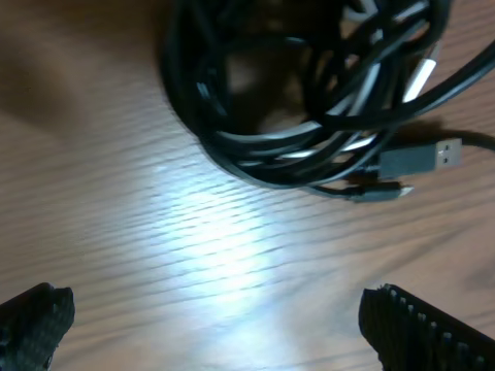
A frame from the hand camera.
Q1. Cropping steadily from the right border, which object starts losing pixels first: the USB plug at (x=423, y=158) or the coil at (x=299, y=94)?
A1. The USB plug.

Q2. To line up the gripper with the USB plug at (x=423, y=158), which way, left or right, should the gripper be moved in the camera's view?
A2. Right.

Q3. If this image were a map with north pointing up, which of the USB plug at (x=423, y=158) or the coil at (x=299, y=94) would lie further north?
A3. The coil.

